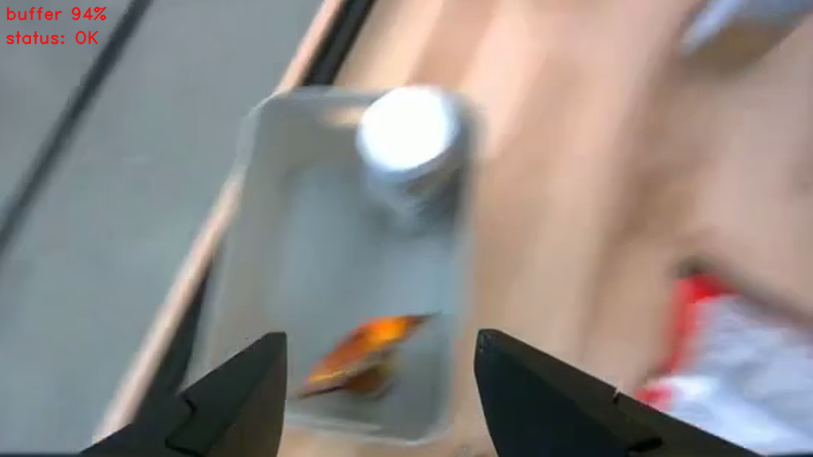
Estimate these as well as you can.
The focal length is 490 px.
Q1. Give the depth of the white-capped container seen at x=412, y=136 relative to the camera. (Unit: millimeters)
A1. About 249 mm.

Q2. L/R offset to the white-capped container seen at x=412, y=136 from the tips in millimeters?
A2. Something like 27 mm to the right.

